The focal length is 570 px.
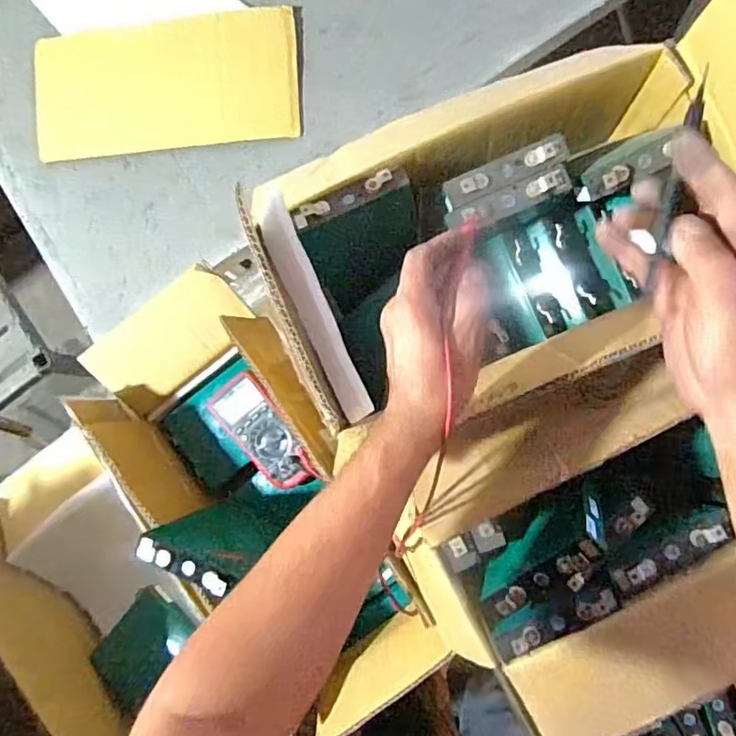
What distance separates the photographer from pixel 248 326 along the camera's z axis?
0.75m

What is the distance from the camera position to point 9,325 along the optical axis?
913mm

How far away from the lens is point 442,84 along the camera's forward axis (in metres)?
0.95

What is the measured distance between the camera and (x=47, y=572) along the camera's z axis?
0.87m

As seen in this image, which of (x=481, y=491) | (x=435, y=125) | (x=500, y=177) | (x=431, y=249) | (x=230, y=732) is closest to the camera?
(x=230, y=732)

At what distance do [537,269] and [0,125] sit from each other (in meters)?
0.96

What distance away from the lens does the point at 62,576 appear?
0.88 metres

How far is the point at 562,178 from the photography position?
0.59 meters

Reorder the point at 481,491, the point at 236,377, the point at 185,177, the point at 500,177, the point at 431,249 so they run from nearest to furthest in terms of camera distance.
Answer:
1. the point at 431,249
2. the point at 481,491
3. the point at 500,177
4. the point at 236,377
5. the point at 185,177

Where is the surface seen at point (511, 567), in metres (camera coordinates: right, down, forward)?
(0.154, 0.210, 0.582)

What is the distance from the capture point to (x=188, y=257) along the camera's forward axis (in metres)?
0.97

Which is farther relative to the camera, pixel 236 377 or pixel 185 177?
pixel 185 177

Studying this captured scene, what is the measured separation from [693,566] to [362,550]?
14.46 inches

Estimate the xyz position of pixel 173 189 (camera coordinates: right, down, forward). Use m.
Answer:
(-0.323, -0.300, 0.992)

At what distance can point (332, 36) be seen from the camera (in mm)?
958

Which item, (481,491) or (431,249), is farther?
(481,491)

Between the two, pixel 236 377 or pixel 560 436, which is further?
pixel 236 377

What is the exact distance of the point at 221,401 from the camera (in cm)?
83.1

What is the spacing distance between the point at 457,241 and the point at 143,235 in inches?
28.15

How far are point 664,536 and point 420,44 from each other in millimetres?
830

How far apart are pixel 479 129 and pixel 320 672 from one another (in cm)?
56.2

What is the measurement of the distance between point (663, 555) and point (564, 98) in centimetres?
50.8

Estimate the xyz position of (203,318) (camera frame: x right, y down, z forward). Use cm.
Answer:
(-23.7, -7.2, 85.7)
